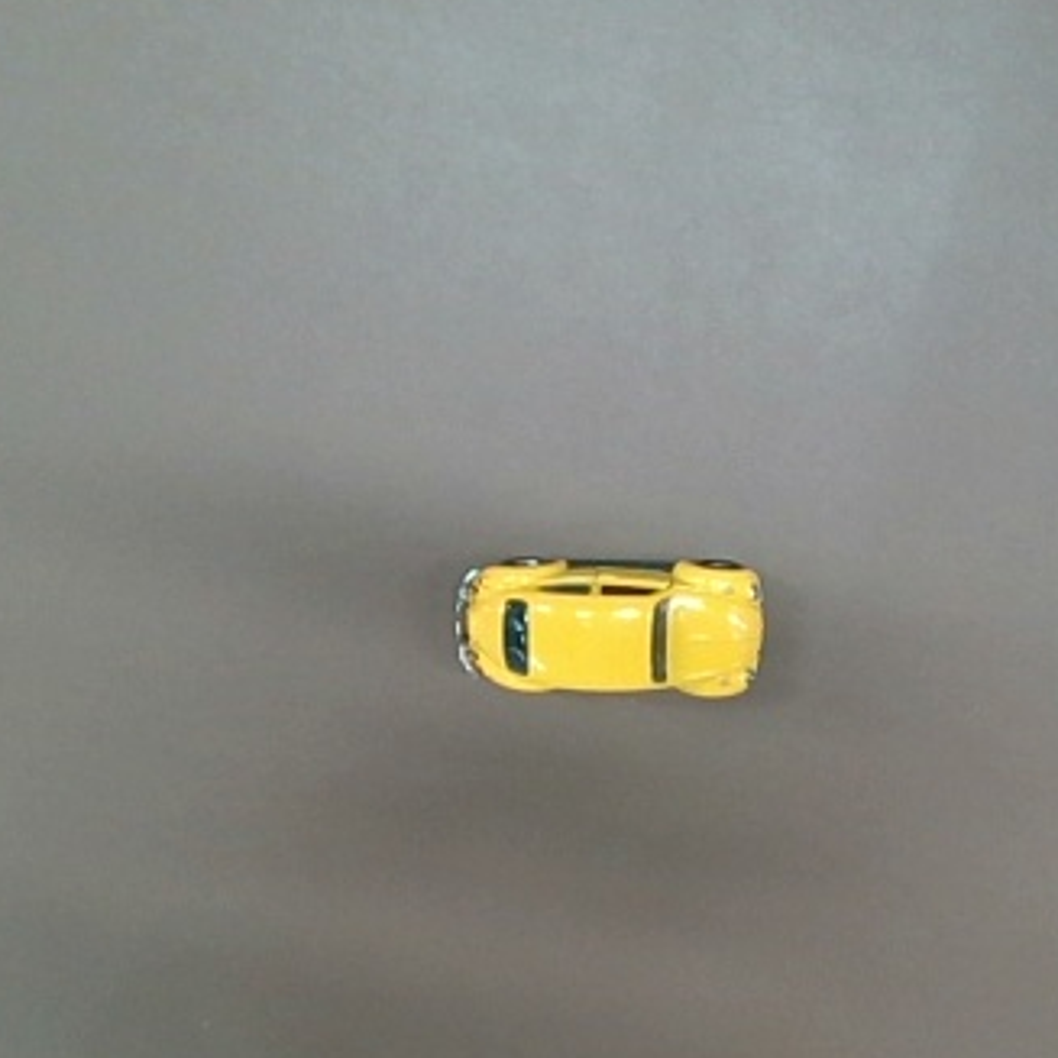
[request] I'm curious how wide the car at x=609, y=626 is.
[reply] It's about 45 mm across.
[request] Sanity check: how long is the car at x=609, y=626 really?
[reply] around 108 mm
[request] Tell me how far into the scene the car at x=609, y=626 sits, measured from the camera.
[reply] 425 mm, roughly.
